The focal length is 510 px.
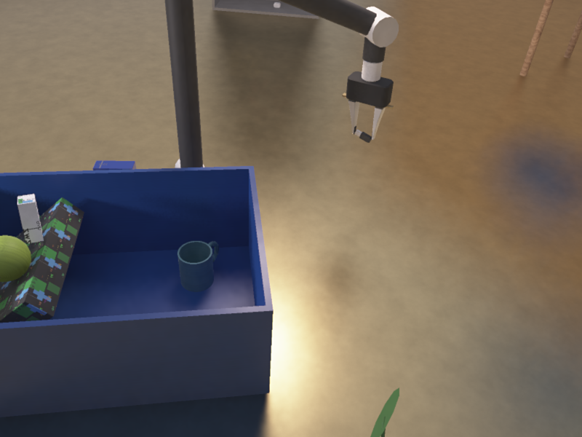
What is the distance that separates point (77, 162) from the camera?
1438 millimetres

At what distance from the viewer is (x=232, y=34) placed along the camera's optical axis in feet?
7.626

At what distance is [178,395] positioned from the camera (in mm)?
868

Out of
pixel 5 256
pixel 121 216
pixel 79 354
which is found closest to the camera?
pixel 79 354

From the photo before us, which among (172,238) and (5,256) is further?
(172,238)

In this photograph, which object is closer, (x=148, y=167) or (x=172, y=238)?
(x=172, y=238)

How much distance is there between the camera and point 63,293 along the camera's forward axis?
41.37 inches

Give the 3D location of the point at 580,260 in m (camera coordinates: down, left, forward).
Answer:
(0.101, -0.701, 1.224)

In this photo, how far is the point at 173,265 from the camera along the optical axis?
113.3 centimetres

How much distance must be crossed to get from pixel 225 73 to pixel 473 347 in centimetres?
141.3

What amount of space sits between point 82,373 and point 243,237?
0.482 metres

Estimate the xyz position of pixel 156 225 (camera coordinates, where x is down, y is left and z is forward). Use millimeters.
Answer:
(15, 299, 1121)

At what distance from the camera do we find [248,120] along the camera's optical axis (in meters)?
1.688

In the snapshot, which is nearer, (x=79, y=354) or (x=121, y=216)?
(x=79, y=354)

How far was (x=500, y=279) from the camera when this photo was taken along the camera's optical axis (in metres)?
1.158

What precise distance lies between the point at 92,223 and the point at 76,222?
3.04 inches

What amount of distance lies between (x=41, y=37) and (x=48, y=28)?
11.2cm

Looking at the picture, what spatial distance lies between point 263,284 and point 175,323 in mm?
147

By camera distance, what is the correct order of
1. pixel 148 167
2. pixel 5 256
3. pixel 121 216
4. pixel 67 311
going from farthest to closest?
pixel 148 167
pixel 121 216
pixel 67 311
pixel 5 256

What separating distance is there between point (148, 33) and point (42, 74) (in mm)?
565

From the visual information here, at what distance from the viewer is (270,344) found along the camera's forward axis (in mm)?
812

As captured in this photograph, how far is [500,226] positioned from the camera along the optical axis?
51.66 inches

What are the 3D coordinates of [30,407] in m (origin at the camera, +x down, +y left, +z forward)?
(0.310, 0.429, 0.833)
